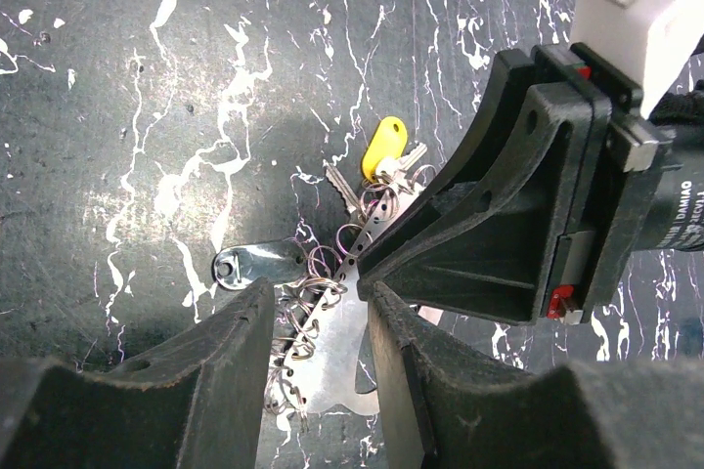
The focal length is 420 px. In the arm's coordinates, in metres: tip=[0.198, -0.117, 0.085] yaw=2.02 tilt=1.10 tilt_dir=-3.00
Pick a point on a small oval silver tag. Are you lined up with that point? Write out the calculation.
Small oval silver tag: at (255, 265)
Spot straight below the gripper: (245, 291)
Offset right in the picture: about 0.006 m
Offset up in the picture: about 0.014 m
Picture right, in the arm's axes = (cos(yaw), sin(yaw)) = (cos(2.02), sin(2.02)) = (-0.434, 0.901)
Picture up, in the arm's axes = (-sin(yaw), cos(yaw)) = (-0.901, -0.434)
Move = offset right * picture right + offset up * picture up = 0.006 * (-0.434, 0.901) + 0.014 * (-0.901, -0.434) = (-0.015, -0.001) m
New position = tip + move = (0.198, -0.117) + (-0.015, -0.001) = (0.183, -0.118) m
Distance to move = sqrt((-0.015)^2 + (-0.001)^2) = 0.015 m
Lined up (within 0.02 m)? 0.015 < 0.02, so yes
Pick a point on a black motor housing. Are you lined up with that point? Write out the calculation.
Black motor housing: at (691, 195)
Spot straight below the gripper: (245, 291)
Offset right in the picture: about 0.102 m
Offset up in the picture: about 0.032 m
Picture right, in the arm's axes = (cos(yaw), sin(yaw)) = (cos(2.02), sin(2.02)) = (-0.434, 0.901)
Picture up, in the arm's axes = (-sin(yaw), cos(yaw)) = (-0.901, -0.434)
Move = offset right * picture right + offset up * picture up = 0.102 * (-0.434, 0.901) + 0.032 * (-0.901, -0.434) = (-0.073, 0.078) m
New position = tip + move = (0.198, -0.117) + (-0.073, 0.078) = (0.125, -0.039) m
Distance to move = sqrt((-0.073)^2 + 0.078^2) = 0.107 m
Lined up (within 0.02 m)? 0.107 >= 0.02, so no
